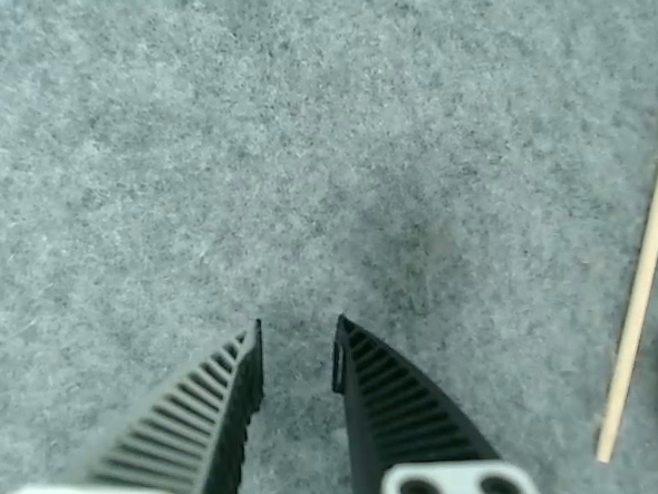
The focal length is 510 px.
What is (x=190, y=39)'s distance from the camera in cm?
14.2

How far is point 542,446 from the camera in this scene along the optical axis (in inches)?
6.30

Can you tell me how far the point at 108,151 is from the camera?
134 mm

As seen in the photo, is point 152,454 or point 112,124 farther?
point 112,124

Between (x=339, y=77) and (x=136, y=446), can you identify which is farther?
(x=339, y=77)

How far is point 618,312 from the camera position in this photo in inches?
6.59

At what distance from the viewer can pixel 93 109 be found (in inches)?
5.28

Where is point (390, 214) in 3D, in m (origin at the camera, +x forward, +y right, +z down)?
(0.154, 0.019, -0.010)

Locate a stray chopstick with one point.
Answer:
[634, 310]

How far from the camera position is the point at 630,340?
0.17 m

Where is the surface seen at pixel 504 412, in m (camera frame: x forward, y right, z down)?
(0.158, 0.054, 0.051)

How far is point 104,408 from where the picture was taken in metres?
0.13

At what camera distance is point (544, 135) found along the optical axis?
16.6 centimetres

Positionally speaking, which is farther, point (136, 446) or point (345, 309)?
point (345, 309)

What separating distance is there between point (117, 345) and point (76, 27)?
85 millimetres

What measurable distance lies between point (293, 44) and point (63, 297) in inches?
3.76

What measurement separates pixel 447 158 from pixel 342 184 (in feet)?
0.11

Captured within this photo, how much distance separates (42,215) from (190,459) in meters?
0.08
